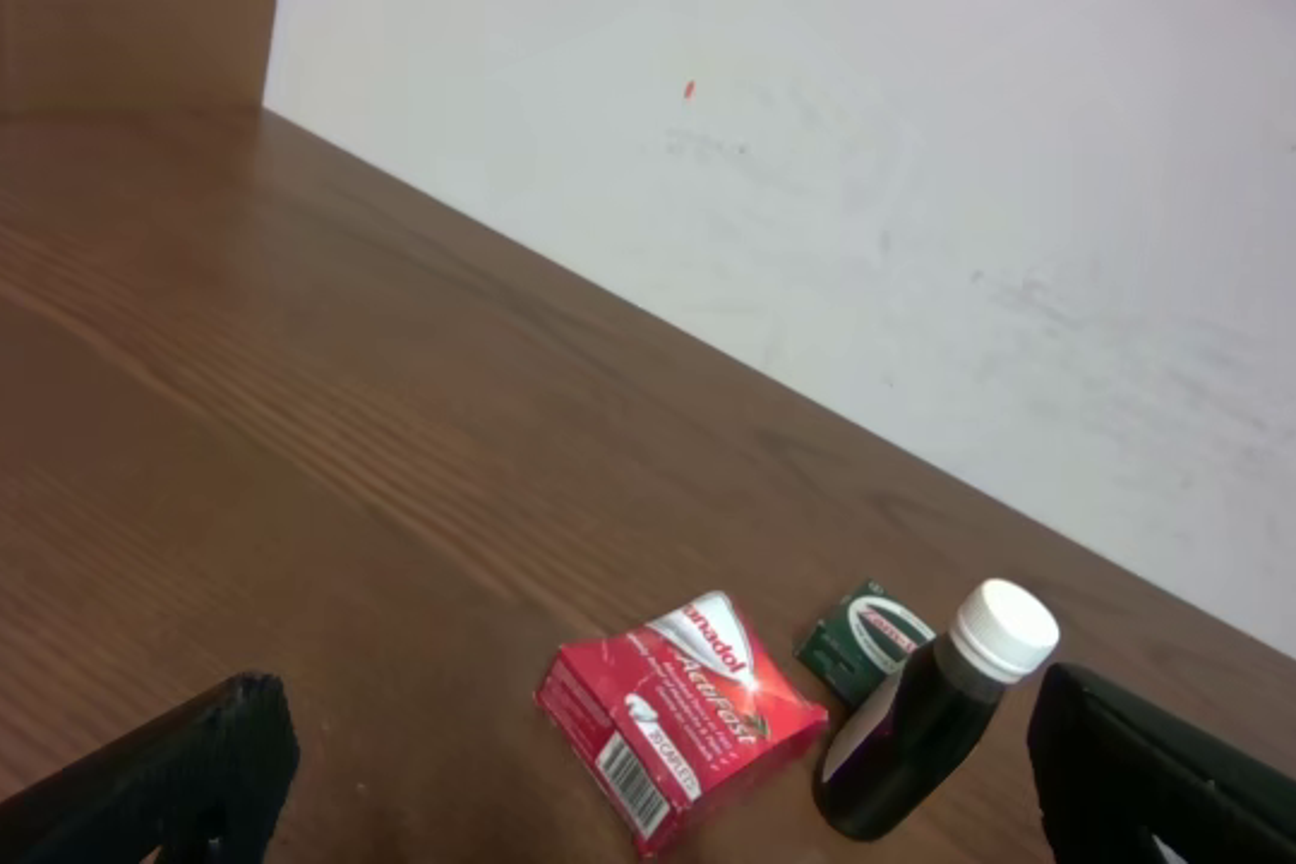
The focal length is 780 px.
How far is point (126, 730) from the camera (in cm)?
23.1
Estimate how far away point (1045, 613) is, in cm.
26.5
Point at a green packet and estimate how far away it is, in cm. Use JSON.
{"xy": [860, 644], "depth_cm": 35.6}
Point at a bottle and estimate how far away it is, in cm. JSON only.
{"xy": [913, 730], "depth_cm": 27.4}
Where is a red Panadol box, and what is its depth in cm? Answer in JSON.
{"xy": [668, 697], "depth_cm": 27.2}
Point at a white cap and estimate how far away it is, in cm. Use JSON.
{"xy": [1004, 632], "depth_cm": 25.6}
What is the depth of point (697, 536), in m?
0.421
